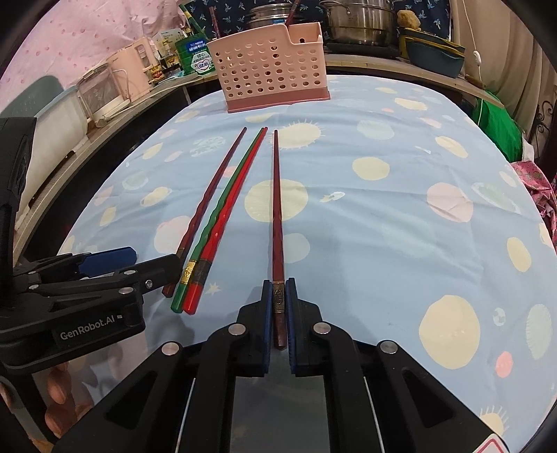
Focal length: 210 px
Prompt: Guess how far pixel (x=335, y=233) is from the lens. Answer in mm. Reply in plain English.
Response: The range from the camera to pixel (x=335, y=233) is 144 millimeters.

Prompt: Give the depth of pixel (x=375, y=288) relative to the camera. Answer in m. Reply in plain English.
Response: Pixel (x=375, y=288) appears at a camera distance of 0.12 meters.

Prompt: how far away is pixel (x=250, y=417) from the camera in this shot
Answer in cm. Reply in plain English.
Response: Looking through the camera, pixel (x=250, y=417) is about 8 centimeters away.

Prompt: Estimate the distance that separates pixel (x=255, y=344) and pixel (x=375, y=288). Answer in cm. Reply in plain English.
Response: The distance separating pixel (x=255, y=344) and pixel (x=375, y=288) is roughly 8 centimeters.

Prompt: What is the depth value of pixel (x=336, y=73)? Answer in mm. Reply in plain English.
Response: The z-distance from the camera to pixel (x=336, y=73) is 481 millimeters.

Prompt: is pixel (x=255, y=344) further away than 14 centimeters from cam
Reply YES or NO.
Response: NO

